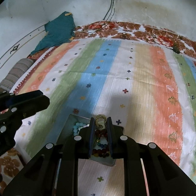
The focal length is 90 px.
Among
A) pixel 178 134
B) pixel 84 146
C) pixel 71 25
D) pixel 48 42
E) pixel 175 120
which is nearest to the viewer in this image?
pixel 84 146

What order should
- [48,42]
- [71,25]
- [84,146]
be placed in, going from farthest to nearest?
[71,25], [48,42], [84,146]

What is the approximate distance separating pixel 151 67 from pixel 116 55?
0.20m

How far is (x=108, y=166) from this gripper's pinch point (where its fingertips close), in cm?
15.0

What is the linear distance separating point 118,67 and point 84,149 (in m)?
0.38

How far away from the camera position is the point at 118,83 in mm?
337

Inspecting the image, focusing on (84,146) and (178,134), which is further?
(178,134)

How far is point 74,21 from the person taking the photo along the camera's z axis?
30.73 inches

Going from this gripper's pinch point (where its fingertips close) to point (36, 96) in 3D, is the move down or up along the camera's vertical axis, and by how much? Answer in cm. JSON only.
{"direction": "up", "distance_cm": 3.9}

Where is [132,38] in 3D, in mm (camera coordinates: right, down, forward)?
(253, -449, 561)

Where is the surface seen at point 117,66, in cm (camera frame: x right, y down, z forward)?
(8.7, -14.5, 39.8)

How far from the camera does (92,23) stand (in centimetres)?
75.6

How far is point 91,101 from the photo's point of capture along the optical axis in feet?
1.03

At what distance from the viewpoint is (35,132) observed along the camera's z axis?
26.7 cm

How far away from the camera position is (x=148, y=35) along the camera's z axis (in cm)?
54.5

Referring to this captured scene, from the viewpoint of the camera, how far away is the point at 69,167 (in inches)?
1.82

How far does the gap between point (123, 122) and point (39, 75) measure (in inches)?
20.47

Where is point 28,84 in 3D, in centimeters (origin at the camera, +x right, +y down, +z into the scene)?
(-42.6, -8.1, 44.5)

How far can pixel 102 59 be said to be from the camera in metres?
0.44

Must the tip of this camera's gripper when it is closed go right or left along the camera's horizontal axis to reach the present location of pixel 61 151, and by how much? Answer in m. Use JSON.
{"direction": "left", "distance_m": 0.038}

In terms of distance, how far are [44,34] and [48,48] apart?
45.1 cm

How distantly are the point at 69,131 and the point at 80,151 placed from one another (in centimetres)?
18.1

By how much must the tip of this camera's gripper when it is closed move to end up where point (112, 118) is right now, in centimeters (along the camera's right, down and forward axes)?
(3.5, 2.2, 14.1)

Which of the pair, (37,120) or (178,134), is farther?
(37,120)

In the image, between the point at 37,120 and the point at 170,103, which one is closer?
the point at 170,103

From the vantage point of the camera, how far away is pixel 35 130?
0.27m

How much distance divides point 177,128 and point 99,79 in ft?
1.12
